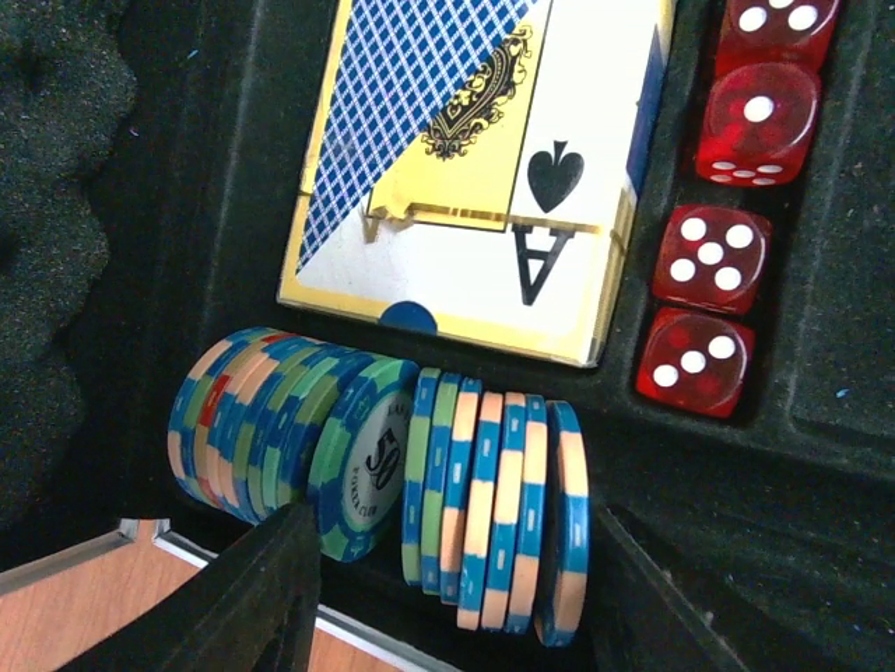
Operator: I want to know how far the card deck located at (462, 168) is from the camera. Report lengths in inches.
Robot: 3.8 inches.
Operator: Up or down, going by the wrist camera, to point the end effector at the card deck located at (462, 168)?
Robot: Up.
